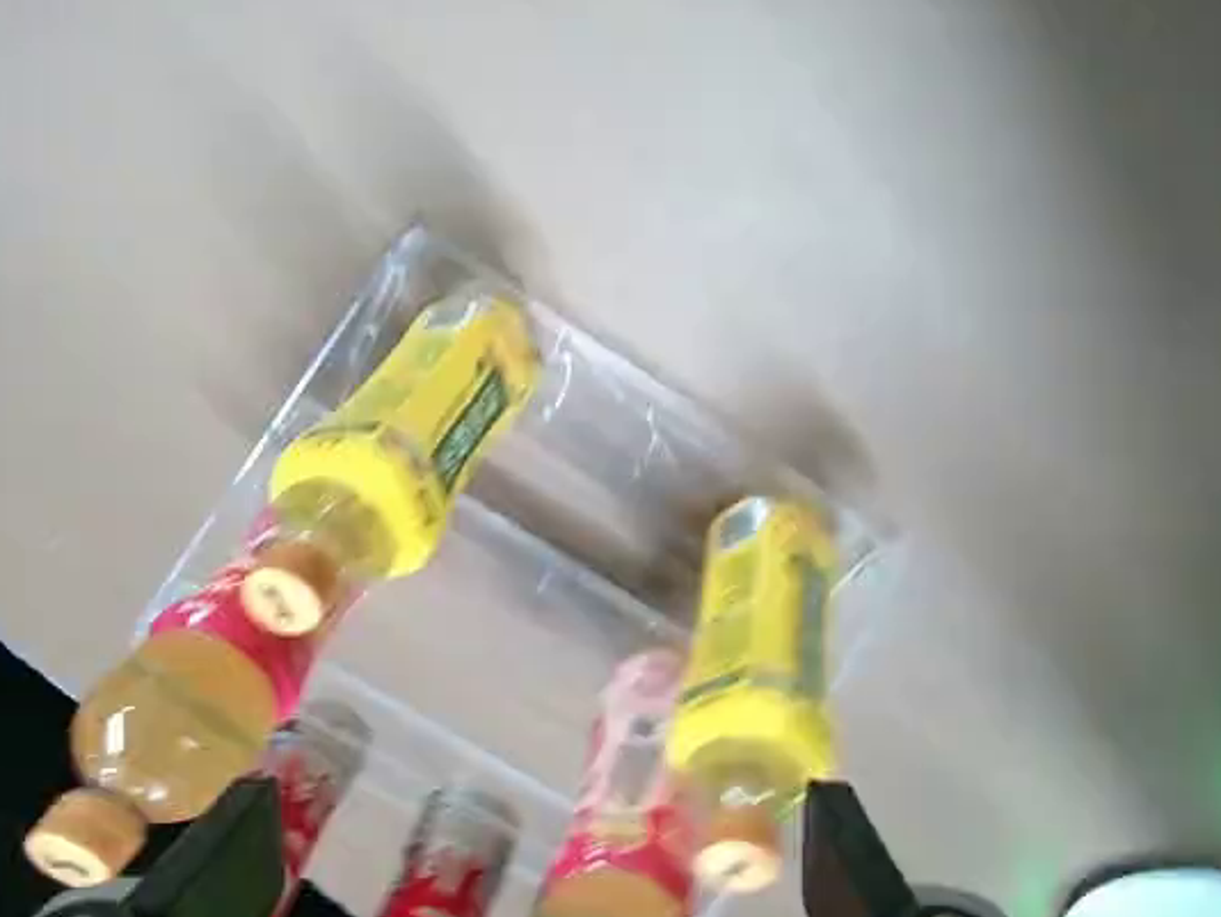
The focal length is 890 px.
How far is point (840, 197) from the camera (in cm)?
39.9
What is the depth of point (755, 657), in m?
0.382
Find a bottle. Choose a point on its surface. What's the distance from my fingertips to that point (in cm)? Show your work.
Where the fingertips would meet: pixel (549, 794), depth ≈ 15.6 cm
Bottle: pixel (753, 723), depth ≈ 35.4 cm
Ahead = object depth - fingertip depth = 35.4 - 15.6 = 19.8 cm
Right of the fingertips ≈ 7.1 cm
Down from the fingertips ≈ 3.6 cm
Straight-line distance = √(ahead² + right² + down²) = √(19.8² + 7.1² + 3.6²) = 21.3 cm
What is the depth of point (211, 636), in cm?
33.6
